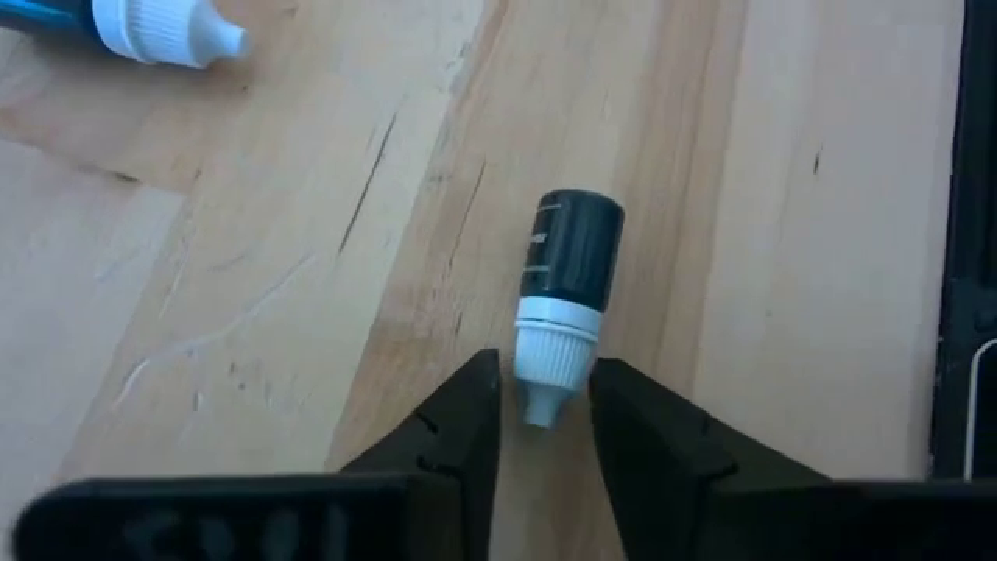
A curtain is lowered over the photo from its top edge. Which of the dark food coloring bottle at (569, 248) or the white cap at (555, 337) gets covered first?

the dark food coloring bottle

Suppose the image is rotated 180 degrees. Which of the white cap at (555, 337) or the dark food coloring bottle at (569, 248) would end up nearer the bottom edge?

the dark food coloring bottle

